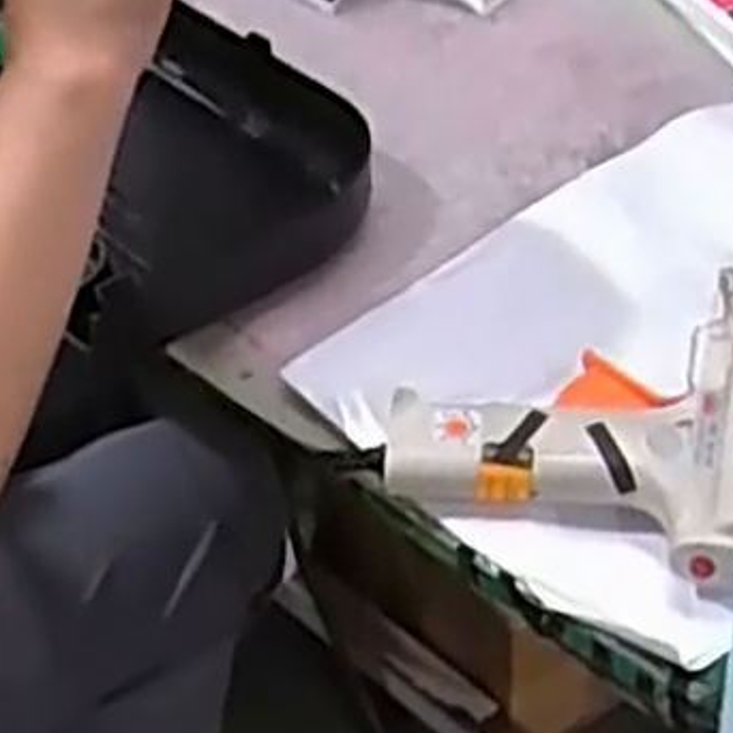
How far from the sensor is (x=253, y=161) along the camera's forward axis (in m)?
0.811

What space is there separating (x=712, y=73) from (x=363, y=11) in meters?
0.208

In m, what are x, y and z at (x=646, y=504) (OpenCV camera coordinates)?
(0.106, 0.052, 0.595)

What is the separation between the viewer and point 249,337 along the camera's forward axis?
0.695 meters

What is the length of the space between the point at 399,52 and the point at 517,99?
0.295 feet

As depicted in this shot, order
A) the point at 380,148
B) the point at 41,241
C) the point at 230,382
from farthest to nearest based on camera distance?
the point at 380,148 → the point at 230,382 → the point at 41,241

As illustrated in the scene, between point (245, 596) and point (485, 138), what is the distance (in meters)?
0.362

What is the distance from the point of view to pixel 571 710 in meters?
1.497

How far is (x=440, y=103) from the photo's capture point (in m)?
0.827

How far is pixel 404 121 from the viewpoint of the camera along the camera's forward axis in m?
0.816

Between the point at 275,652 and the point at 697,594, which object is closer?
the point at 697,594

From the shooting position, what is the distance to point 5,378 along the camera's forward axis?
527 mm

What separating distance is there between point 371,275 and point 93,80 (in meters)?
0.209

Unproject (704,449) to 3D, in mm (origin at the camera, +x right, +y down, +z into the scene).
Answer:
(127, 31, 590)

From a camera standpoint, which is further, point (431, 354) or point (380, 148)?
point (380, 148)

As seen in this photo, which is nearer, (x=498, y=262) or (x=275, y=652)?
(x=498, y=262)

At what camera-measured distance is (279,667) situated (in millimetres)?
1514

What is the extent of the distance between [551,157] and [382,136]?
0.089 meters

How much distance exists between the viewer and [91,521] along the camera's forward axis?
0.927 meters

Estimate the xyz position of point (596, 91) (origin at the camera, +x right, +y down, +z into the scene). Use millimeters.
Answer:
(118, -141, 804)

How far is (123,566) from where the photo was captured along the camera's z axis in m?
0.924

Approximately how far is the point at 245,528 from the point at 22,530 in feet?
0.452

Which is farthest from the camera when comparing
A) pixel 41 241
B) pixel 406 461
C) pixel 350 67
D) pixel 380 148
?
pixel 350 67
